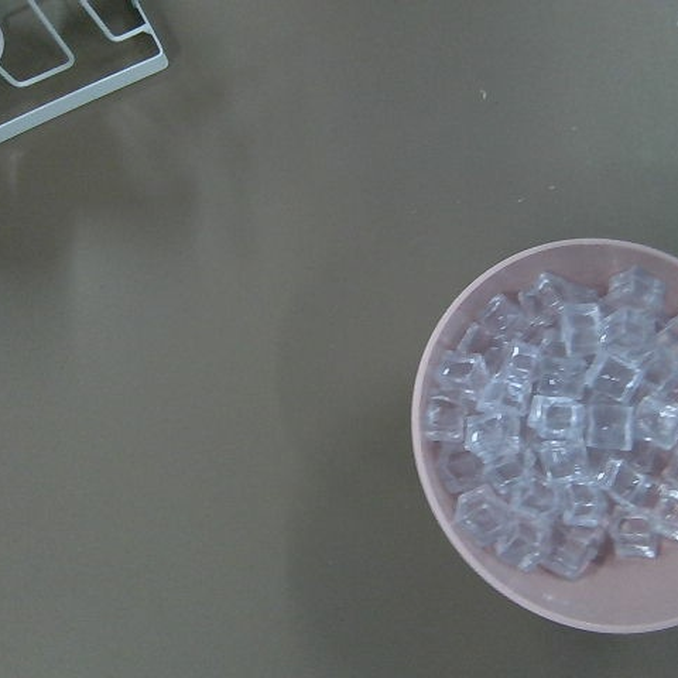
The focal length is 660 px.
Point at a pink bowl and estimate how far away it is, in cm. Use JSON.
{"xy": [608, 452], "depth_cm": 37.0}
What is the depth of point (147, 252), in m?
0.440
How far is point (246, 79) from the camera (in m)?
0.469
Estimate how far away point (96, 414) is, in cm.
41.7
